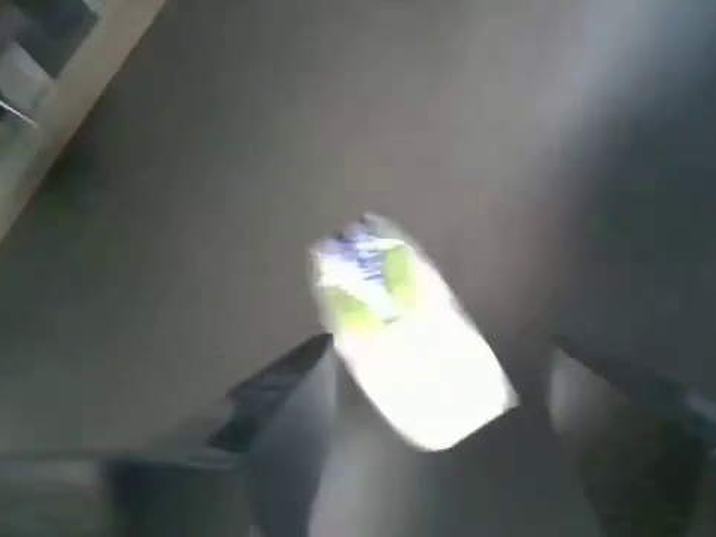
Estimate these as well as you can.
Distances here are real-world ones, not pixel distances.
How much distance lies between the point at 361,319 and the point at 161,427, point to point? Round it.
It's about 15 cm.
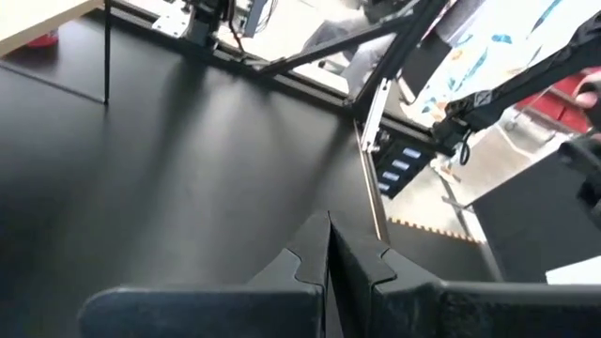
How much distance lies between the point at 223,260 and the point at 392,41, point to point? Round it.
It's about 50 cm.
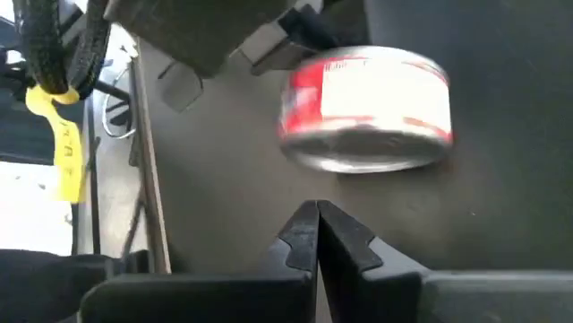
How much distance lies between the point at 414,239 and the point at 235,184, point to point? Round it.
It's about 14 cm.
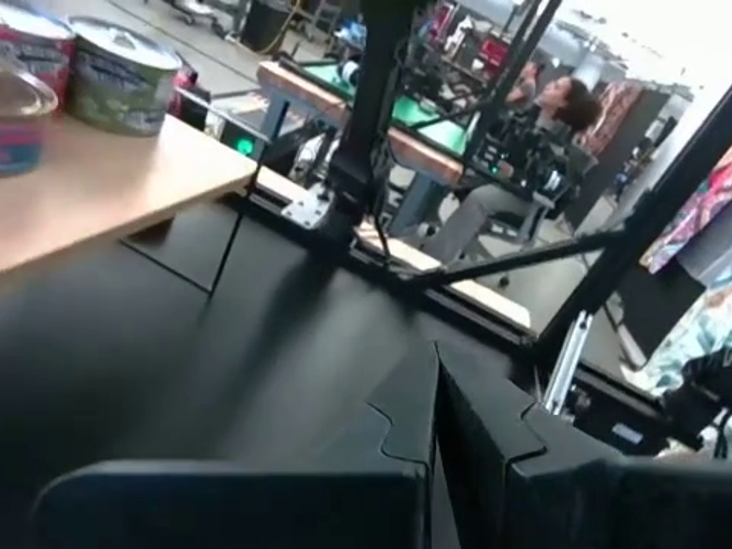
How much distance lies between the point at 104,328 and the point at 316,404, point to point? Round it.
It's about 20 cm.
